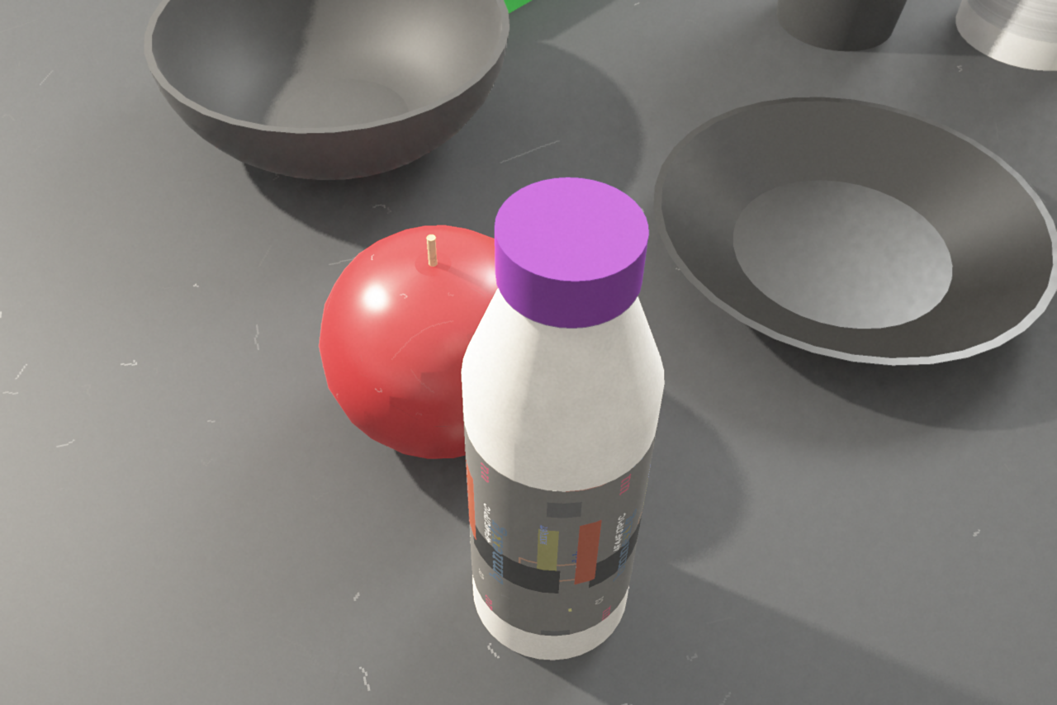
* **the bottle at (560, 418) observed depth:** 9 inches
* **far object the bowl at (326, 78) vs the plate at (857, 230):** the bowl
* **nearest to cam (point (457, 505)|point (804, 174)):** point (457, 505)
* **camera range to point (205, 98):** 17 inches
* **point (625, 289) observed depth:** 8 inches
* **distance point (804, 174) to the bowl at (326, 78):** 9 inches
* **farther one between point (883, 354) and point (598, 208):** point (883, 354)
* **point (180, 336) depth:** 15 inches
